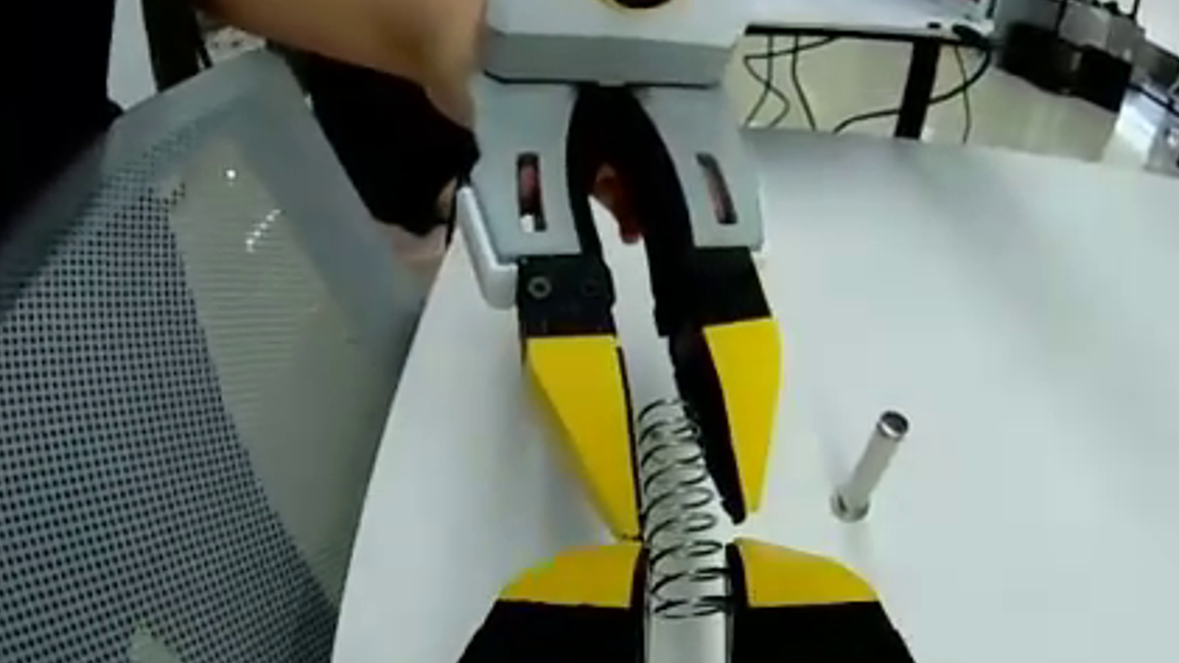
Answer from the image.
Question: Before I do anything, I need to know how wide the spring at (679, 496) is. Answer in cm.
Answer: 1.7 centimeters

Question: Estimate the distance from the camera to the spring at (679, 496). Answer in cm.
Answer: 13.0 centimeters

